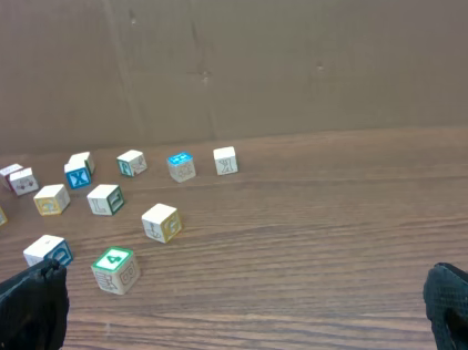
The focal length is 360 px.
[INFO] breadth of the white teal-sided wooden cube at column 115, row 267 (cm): 4.5
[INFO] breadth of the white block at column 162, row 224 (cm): 4.5
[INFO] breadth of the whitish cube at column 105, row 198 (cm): 4.4
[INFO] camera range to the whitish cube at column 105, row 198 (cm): 45.9
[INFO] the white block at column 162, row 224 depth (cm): 39.4
